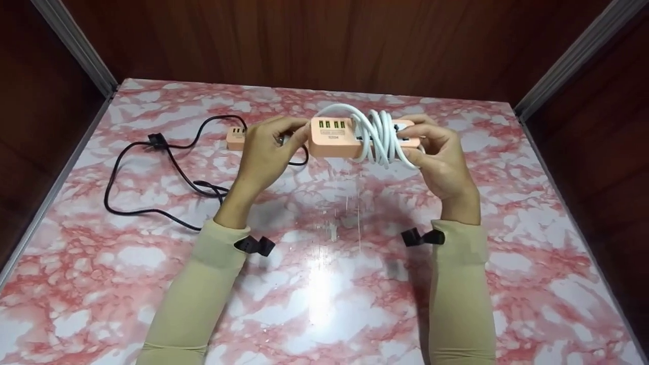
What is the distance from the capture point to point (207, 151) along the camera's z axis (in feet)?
2.043

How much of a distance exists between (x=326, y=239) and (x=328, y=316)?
0.139 metres

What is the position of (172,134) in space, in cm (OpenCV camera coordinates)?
(-35.2, -12.1, 64.0)

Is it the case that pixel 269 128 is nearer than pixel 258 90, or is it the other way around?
pixel 269 128

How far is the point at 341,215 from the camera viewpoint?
565mm

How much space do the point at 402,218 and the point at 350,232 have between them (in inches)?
4.74

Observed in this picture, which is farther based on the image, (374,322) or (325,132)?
(374,322)

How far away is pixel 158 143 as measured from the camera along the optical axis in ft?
1.921

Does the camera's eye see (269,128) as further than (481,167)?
No

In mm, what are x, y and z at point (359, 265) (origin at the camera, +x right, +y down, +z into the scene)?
(77, 155, 513)

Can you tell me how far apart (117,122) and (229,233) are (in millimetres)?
508

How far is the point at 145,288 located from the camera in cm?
46.5

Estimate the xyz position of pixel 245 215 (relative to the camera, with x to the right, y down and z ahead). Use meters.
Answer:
(-0.112, 0.046, 0.403)

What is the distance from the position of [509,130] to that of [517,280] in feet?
1.379

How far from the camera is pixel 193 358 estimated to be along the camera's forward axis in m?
0.371

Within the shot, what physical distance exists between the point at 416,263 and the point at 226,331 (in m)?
0.364

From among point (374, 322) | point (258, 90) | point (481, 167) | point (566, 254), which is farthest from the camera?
point (258, 90)

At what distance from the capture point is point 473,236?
0.386 m

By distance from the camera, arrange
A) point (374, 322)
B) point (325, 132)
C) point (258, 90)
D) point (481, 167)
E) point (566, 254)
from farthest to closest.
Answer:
point (258, 90) → point (481, 167) → point (566, 254) → point (374, 322) → point (325, 132)

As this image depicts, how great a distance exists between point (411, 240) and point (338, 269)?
0.157m

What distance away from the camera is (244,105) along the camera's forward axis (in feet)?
2.329

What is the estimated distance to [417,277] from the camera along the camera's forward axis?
51.0 centimetres

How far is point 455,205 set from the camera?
15.91 inches
